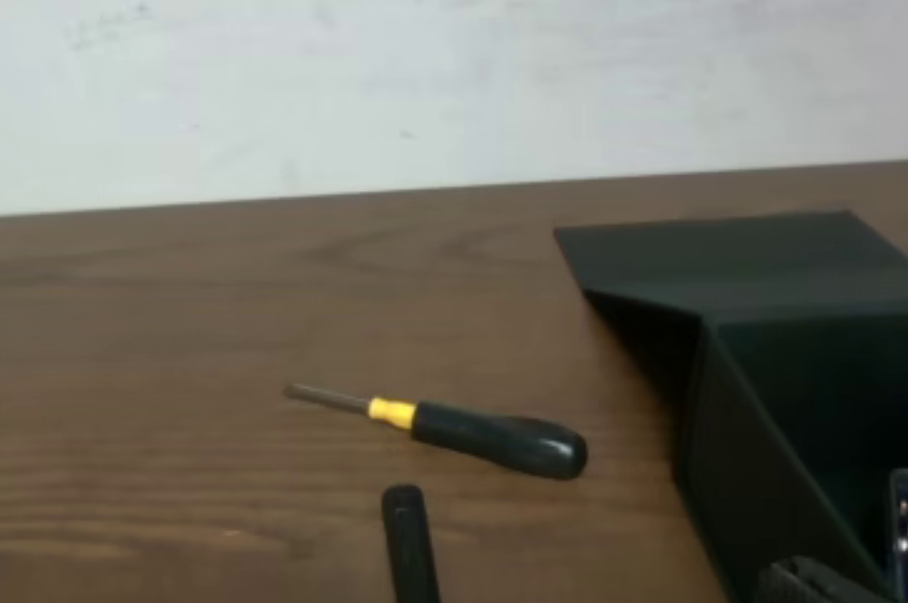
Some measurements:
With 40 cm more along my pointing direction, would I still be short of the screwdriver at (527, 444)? Nope.
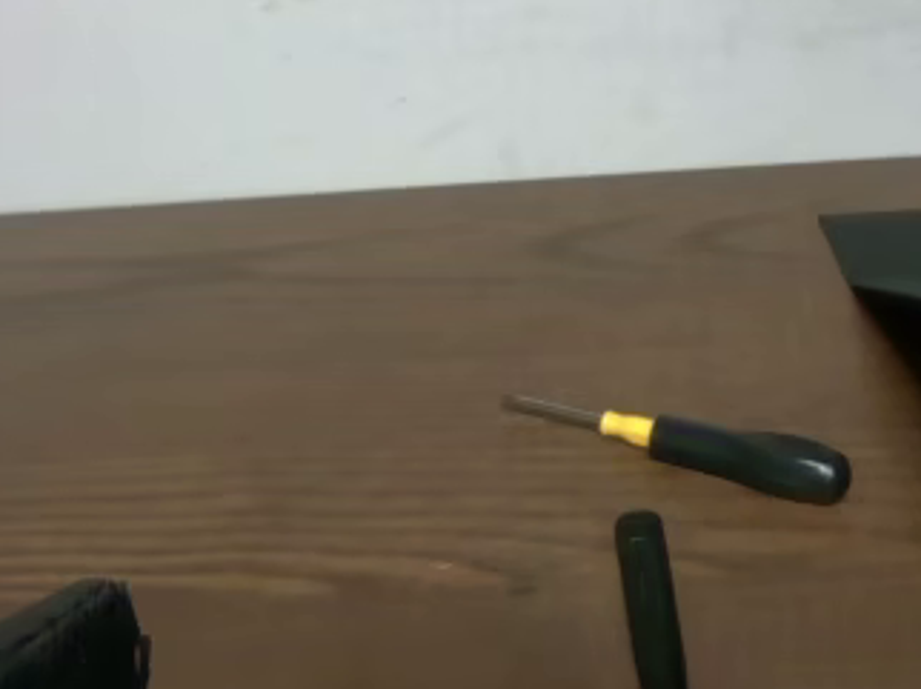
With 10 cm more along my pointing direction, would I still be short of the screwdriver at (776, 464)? Yep.
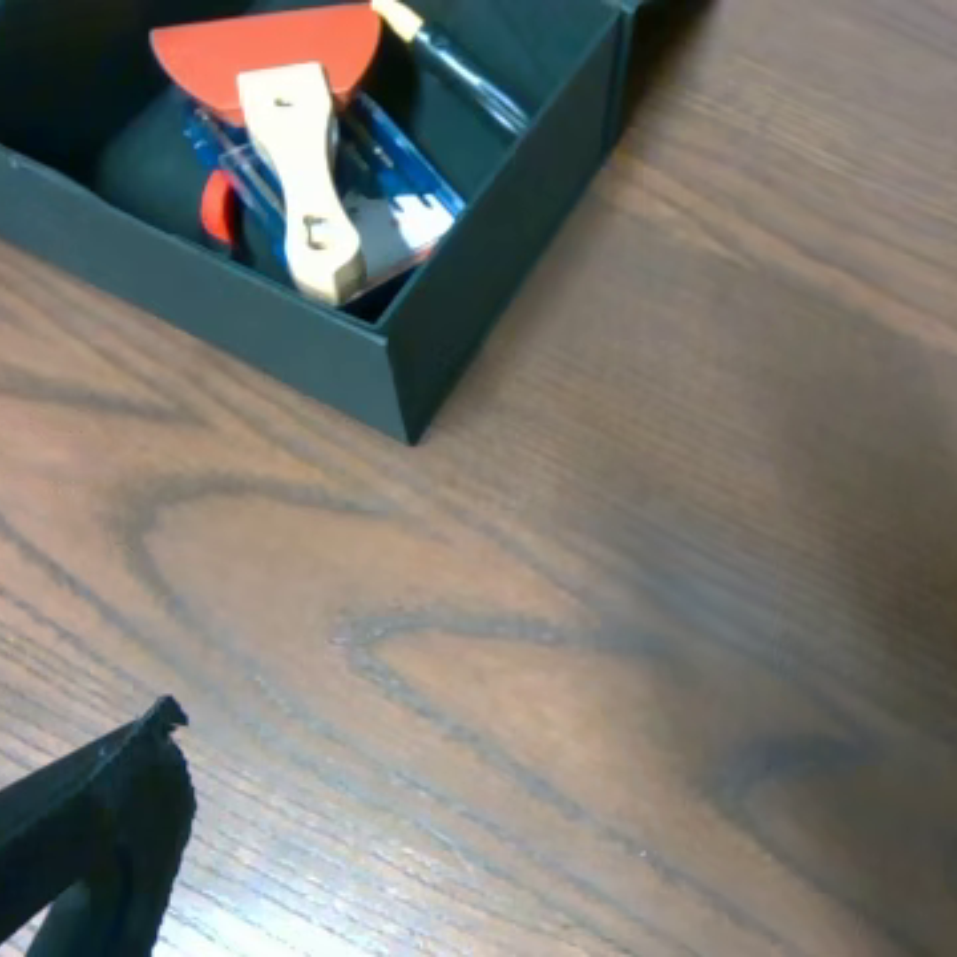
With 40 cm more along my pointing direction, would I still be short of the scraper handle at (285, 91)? Nope.
